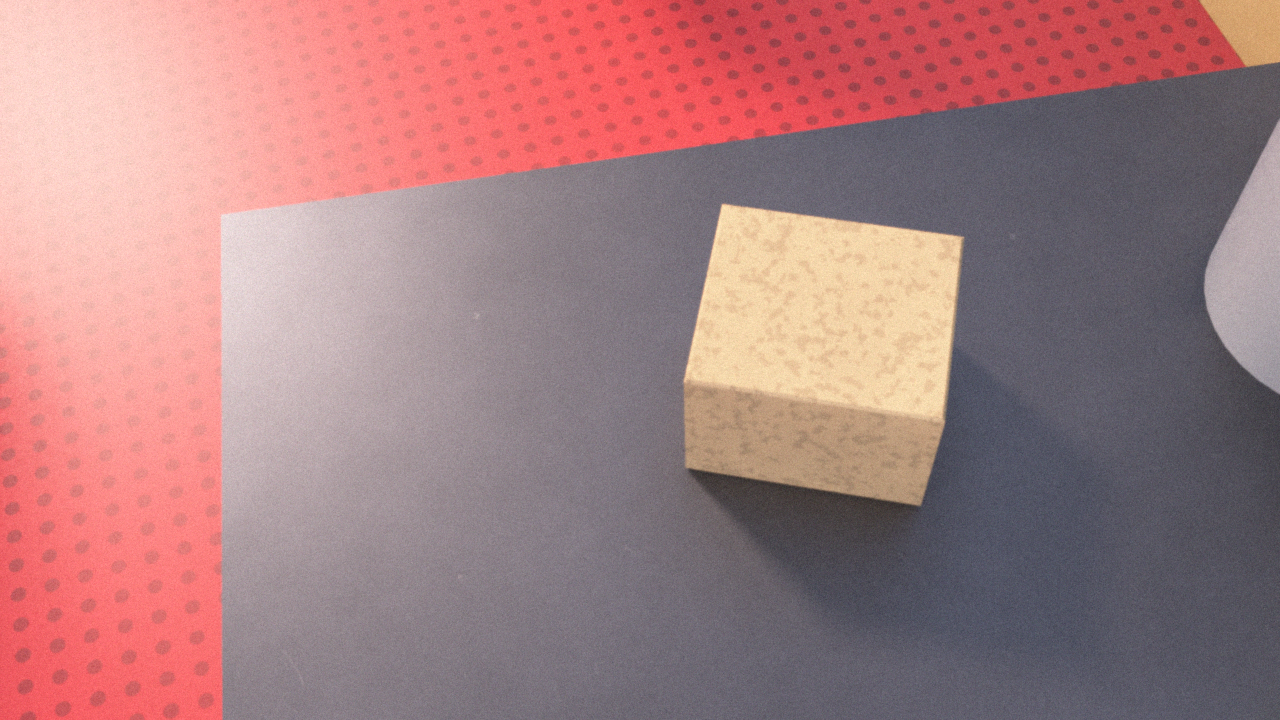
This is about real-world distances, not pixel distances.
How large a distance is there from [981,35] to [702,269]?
5.45 inches

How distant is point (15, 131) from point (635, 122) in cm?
21.0

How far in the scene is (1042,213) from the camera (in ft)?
1.49

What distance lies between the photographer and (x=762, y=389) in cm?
36.7

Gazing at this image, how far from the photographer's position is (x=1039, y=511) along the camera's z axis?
0.40m

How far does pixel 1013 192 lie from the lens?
458 mm

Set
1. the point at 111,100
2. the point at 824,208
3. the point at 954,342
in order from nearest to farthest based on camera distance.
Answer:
the point at 954,342
the point at 824,208
the point at 111,100

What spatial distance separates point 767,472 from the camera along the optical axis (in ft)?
1.32

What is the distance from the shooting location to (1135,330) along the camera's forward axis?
429mm

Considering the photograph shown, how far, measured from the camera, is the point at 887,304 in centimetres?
37.9

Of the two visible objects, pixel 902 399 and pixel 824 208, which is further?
pixel 824 208

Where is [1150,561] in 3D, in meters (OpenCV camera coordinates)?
(0.138, 0.054, 0.390)

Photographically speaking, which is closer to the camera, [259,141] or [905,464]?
[905,464]

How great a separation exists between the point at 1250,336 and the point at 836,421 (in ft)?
0.43

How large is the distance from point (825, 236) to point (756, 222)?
0.02m

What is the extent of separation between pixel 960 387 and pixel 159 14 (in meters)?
0.31

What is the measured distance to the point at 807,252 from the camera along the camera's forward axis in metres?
0.39

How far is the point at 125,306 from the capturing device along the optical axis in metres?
0.45

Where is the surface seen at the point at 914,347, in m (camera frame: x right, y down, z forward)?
(0.071, -0.003, 0.372)

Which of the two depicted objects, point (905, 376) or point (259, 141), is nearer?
point (905, 376)

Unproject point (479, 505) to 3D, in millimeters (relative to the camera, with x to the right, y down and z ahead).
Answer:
(-45, 41, 406)

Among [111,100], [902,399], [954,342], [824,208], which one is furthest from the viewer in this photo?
[111,100]

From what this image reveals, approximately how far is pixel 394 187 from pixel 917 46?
7.25 inches
